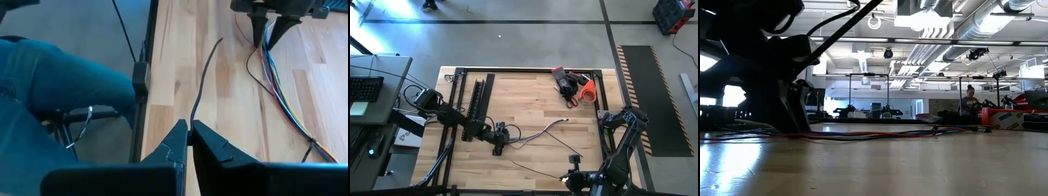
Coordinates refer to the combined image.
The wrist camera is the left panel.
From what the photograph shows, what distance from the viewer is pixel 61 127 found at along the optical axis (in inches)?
41.68

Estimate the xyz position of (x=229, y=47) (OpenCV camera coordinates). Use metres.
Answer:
(0.128, -0.120, 0.409)

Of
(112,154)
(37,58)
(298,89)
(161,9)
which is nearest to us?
(298,89)

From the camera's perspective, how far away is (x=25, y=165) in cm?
44.5

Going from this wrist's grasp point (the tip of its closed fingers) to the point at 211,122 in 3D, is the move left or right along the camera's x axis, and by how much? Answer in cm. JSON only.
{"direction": "right", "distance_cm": 6.0}

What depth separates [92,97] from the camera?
23.55 inches

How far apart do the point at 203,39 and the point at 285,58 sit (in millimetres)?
194

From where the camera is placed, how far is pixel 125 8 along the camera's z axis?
1548mm

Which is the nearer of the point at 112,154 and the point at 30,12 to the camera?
the point at 112,154

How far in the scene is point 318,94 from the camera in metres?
0.374

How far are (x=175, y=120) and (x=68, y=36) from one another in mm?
1545

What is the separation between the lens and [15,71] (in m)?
0.499

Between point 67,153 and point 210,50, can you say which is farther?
point 67,153

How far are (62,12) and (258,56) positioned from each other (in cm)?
179.4

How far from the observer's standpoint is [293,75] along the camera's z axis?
388 mm

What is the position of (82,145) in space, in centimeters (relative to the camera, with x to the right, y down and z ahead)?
(-60.0, 30.2, 114.2)

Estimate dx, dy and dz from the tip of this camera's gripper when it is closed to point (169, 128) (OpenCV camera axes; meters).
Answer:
(-0.020, 0.037, 0.224)

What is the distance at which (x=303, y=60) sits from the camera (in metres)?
0.404

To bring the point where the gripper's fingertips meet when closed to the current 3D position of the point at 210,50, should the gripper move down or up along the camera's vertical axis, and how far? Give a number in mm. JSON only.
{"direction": "up", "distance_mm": 128}

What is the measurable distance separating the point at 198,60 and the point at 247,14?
0.463ft

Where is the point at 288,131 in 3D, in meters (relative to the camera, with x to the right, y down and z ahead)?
(0.223, 0.065, 0.341)

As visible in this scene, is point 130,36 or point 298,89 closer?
point 298,89

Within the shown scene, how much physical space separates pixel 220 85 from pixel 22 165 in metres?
0.526

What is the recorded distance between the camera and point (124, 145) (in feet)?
3.784

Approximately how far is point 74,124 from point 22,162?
80.9 centimetres

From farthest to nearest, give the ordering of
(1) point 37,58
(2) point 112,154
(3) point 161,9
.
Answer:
(2) point 112,154, (1) point 37,58, (3) point 161,9

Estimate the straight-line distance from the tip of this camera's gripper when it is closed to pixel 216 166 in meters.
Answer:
0.048
